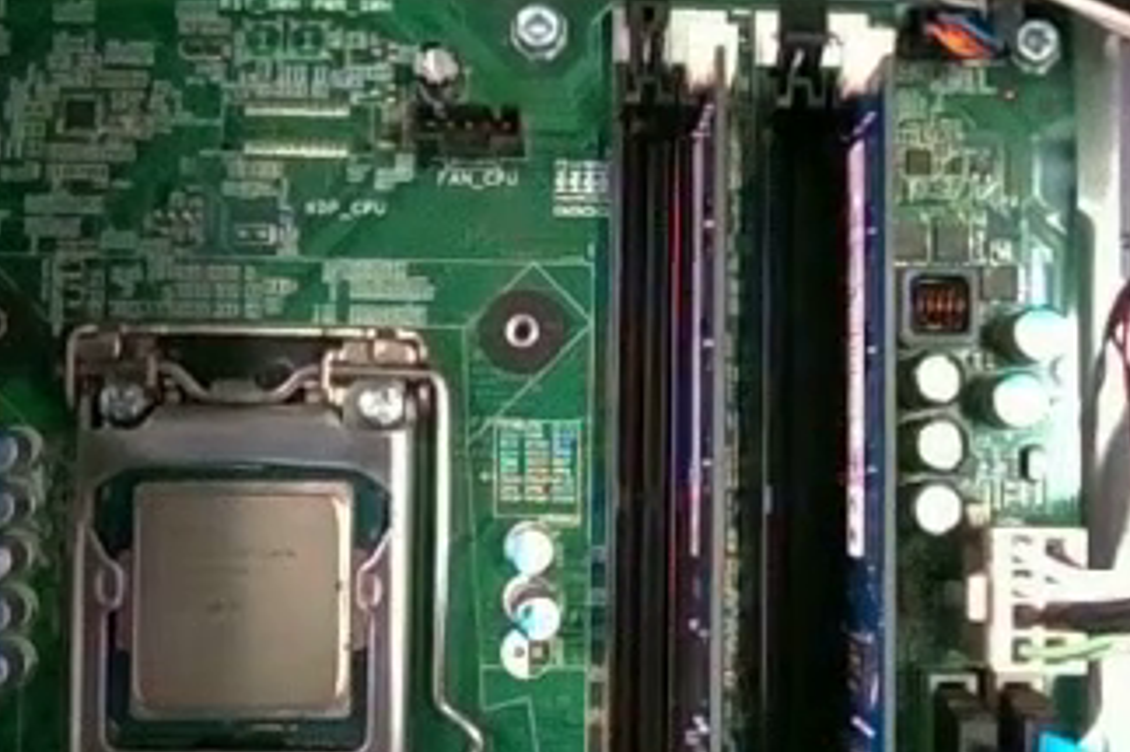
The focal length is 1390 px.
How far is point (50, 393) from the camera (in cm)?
19.5
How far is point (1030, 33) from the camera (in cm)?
20.2
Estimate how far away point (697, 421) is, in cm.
19.2
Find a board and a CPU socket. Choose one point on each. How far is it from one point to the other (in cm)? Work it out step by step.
Board: pixel (145, 155), depth ≈ 19.8 cm
CPU socket: pixel (257, 470), depth ≈ 19.1 cm
Offset across the image ≈ 4.8 cm
Depth offset = 19.8 - 19.1 = 0.7 cm
Distance = sqrt(offset across the image^2 + depth offset^2) = sqrt(4.8^2 + 0.7^2) = 4.9 cm
